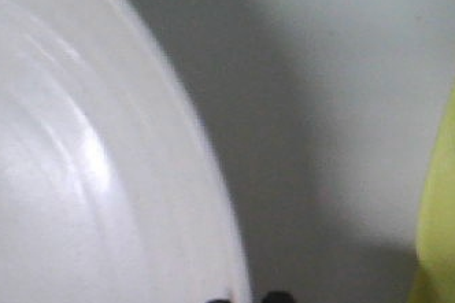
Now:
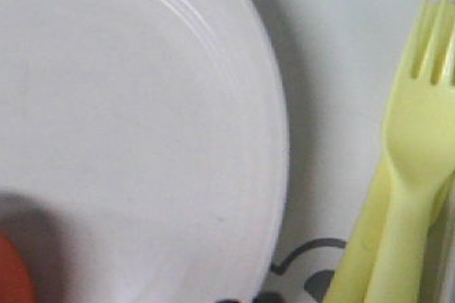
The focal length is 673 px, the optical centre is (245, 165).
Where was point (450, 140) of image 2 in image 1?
out of view
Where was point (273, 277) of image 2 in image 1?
out of view
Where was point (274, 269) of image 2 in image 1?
out of view
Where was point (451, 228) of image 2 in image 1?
out of view
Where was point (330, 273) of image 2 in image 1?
out of view
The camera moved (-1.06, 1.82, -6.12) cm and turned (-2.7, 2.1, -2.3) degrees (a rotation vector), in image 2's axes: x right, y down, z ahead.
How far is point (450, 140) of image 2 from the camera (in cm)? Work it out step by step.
In image 1: out of view, so can't triangulate
Depth ≈ 19.3 cm
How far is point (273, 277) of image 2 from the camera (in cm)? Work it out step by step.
In image 1: out of view, so can't triangulate
Depth ≈ 21.0 cm
